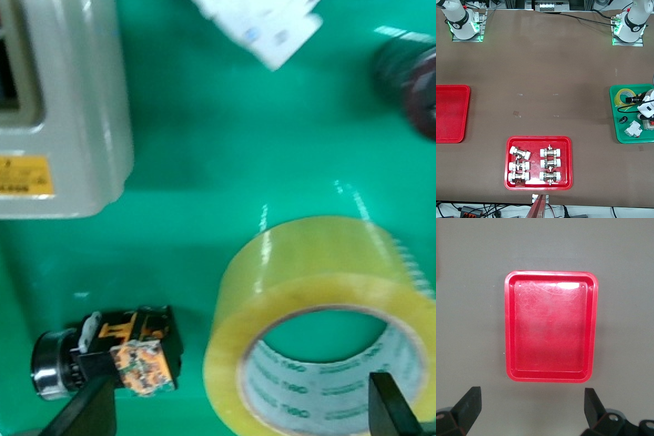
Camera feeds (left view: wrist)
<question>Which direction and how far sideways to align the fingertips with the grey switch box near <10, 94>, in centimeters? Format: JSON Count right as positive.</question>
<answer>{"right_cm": -6.6}</answer>
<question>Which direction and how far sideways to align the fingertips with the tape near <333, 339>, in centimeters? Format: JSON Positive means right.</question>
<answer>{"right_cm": 4.4}</answer>
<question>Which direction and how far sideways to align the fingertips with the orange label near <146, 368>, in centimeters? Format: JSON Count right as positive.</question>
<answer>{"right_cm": -4.9}</answer>
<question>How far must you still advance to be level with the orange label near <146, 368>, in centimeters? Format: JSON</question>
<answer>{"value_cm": 3.9}</answer>
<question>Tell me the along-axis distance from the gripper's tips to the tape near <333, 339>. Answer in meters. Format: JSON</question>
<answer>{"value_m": 0.071}</answer>
